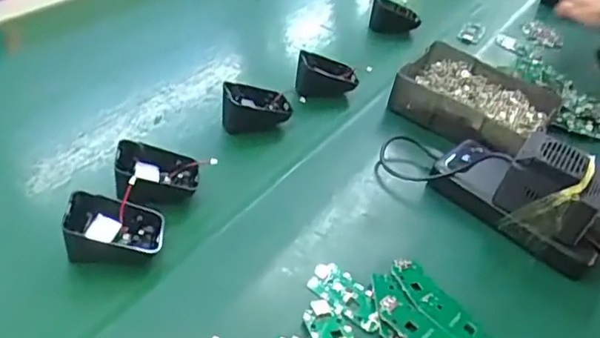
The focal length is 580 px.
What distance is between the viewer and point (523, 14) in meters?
1.040

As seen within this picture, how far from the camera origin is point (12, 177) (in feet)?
2.588

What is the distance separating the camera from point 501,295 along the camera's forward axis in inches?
19.11

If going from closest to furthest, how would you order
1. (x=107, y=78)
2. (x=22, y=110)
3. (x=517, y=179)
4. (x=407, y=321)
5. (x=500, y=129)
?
(x=407, y=321) < (x=517, y=179) < (x=500, y=129) < (x=22, y=110) < (x=107, y=78)

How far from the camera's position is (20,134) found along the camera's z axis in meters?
0.773

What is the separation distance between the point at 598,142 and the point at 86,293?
1.857ft

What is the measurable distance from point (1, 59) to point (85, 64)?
111mm

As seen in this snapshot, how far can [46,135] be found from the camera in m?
0.793

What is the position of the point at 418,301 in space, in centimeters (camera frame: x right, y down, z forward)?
(8.7, 9.8, 43.0)

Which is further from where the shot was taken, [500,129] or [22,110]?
[22,110]

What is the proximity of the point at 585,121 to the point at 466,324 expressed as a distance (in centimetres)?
37.0

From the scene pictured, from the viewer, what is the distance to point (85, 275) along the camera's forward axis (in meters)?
0.420

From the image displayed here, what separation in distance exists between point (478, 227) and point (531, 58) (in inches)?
15.10

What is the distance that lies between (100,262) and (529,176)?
343 mm

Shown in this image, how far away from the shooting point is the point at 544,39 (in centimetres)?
85.7

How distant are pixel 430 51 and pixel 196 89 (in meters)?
0.271

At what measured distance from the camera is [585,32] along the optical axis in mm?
815

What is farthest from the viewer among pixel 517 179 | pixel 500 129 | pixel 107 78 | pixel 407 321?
pixel 107 78

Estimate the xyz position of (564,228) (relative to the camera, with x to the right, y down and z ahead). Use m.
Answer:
(0.216, 0.049, 0.474)

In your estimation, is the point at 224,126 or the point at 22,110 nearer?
the point at 224,126

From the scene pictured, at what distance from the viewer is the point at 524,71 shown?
755mm

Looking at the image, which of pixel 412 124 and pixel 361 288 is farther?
pixel 412 124

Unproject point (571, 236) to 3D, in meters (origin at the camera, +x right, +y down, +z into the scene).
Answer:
(0.222, 0.056, 0.477)
